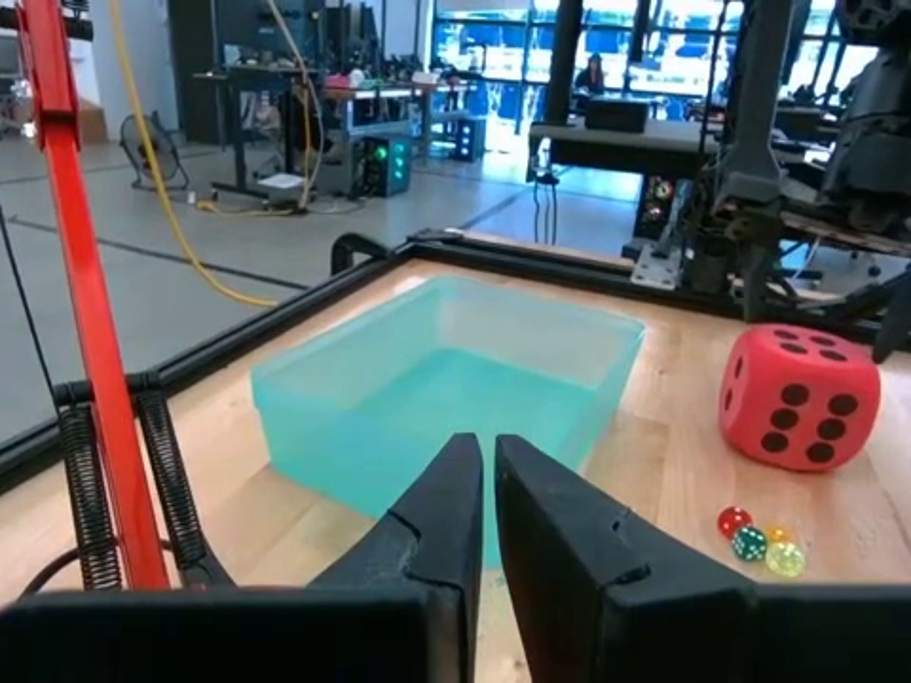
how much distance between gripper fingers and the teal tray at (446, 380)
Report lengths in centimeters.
Roughly 40.6 cm
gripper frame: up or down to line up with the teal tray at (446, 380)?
Down
